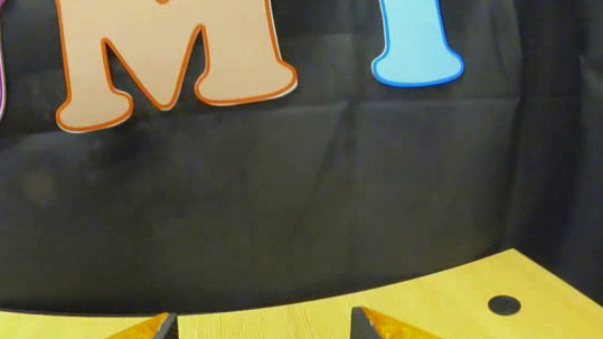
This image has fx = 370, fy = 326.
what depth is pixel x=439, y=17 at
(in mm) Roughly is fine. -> 514 mm
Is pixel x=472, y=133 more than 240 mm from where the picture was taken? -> yes
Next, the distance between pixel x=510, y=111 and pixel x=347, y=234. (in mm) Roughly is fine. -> 382 mm
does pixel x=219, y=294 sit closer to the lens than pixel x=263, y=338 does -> no
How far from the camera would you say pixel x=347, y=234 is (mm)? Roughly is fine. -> 568 mm
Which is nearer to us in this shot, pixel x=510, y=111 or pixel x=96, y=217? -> pixel x=96, y=217
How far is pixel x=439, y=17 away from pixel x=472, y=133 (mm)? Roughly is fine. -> 219 mm
